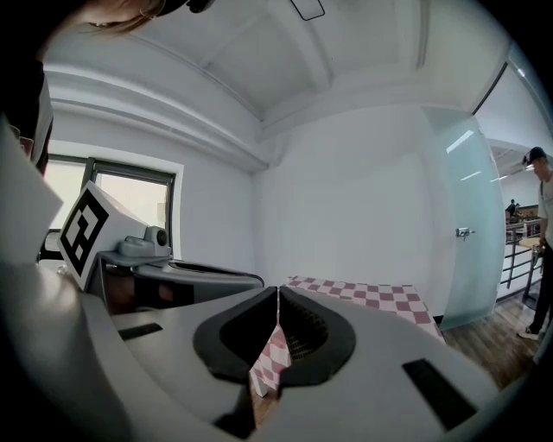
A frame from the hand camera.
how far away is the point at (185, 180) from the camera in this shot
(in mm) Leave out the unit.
1137
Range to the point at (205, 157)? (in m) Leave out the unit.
1.333
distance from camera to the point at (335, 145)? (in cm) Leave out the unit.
134.7
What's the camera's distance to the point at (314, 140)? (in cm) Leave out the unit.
149.3
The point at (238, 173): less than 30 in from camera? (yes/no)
no
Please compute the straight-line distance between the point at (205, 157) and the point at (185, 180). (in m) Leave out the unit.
0.400
